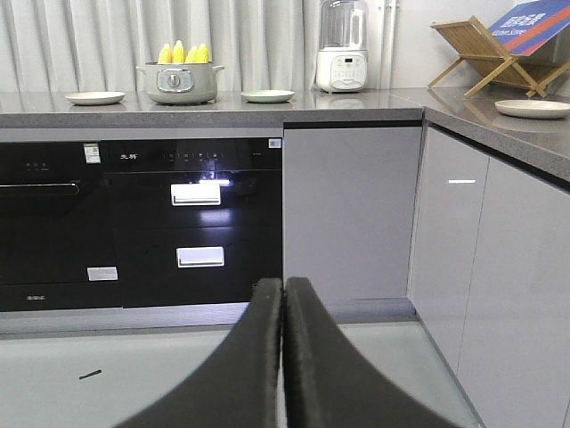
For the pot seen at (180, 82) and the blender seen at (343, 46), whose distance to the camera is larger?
blender
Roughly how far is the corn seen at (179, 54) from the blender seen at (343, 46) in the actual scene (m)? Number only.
0.66
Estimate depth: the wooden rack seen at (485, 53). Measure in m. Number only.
1.66
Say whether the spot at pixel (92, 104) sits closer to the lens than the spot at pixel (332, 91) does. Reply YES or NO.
YES.
